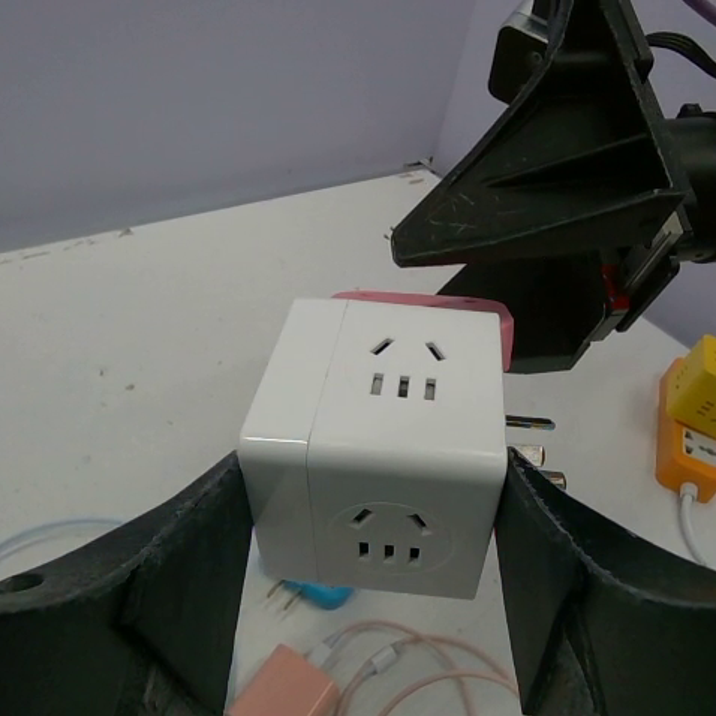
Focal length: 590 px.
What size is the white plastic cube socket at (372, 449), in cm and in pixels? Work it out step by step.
True size ≈ 7.4 cm
Edge pixels: (360, 587), (386, 305)
Apparent size = √((386 - 360)² + (587 - 305)²) = 283 px
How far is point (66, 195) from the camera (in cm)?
57.4
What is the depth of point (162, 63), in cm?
55.8
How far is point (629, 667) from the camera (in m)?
0.064
